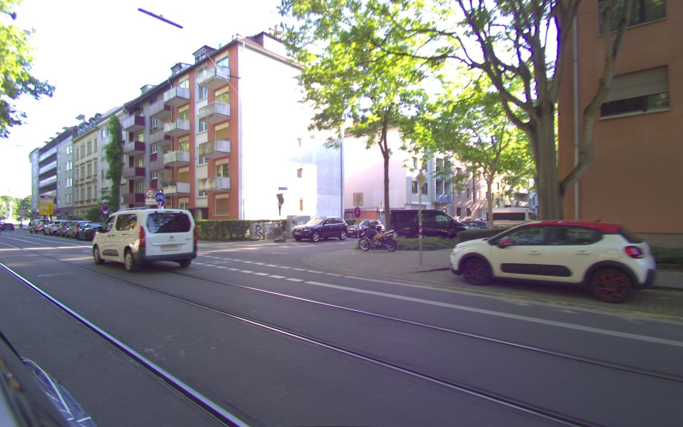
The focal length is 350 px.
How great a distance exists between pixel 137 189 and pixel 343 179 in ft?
82.2

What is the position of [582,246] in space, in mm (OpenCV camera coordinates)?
(4763, 634, 6856)

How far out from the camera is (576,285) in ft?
22.8

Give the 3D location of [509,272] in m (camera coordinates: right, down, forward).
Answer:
(3.77, 1.27, 7.72)

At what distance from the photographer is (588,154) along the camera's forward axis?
1058 cm

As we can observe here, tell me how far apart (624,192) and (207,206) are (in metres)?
27.0

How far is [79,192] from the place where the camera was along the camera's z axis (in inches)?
2241

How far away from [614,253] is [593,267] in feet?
1.46

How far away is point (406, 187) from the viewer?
128 ft

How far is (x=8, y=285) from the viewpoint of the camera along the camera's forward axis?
27.5 feet

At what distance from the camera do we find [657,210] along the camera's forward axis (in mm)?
11222

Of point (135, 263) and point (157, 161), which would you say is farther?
point (157, 161)

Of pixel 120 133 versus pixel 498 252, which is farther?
pixel 120 133

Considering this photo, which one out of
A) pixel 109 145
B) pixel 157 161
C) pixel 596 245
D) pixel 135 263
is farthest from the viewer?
pixel 109 145

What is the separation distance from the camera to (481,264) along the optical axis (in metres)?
8.16

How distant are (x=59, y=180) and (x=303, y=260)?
7311cm

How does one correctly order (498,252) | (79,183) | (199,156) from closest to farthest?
(498,252), (199,156), (79,183)

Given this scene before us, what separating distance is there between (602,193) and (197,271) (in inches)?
533

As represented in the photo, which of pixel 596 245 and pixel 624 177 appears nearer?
pixel 596 245

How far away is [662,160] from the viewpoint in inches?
442

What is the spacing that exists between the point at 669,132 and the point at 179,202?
3334 centimetres

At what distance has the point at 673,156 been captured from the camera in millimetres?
10943

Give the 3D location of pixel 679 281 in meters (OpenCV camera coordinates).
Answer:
(7.29, 1.44, 7.53)
